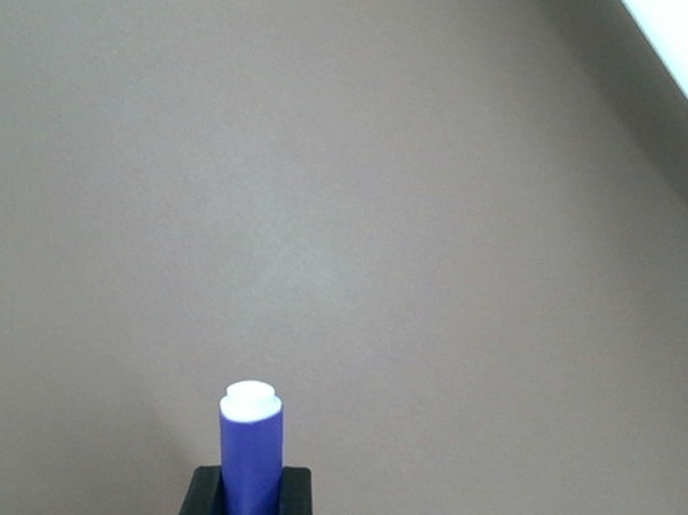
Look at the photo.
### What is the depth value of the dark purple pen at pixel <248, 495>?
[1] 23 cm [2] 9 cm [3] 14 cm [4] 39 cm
[3] 14 cm

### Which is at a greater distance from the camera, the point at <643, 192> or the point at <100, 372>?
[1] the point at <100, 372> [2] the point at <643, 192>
[2] the point at <643, 192>

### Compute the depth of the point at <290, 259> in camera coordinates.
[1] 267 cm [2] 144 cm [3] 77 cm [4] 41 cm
[4] 41 cm

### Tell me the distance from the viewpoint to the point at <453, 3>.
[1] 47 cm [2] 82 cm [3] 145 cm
[1] 47 cm

